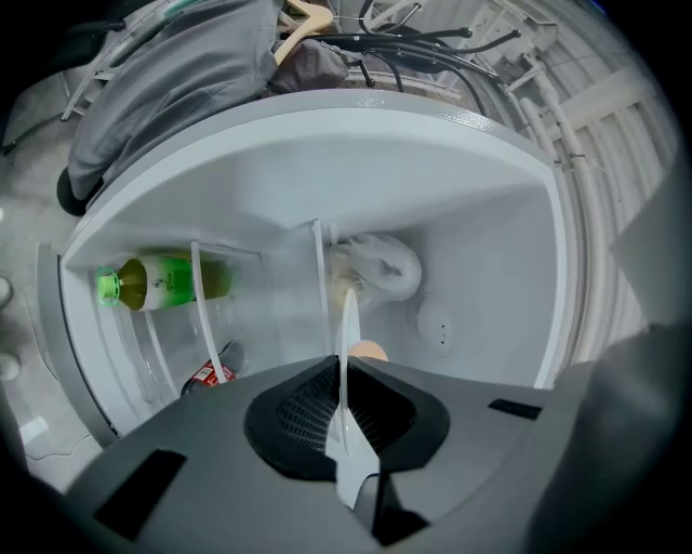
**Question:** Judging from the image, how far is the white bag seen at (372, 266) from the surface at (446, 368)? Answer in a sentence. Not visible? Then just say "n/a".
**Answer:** It comes to 25.0 centimetres.

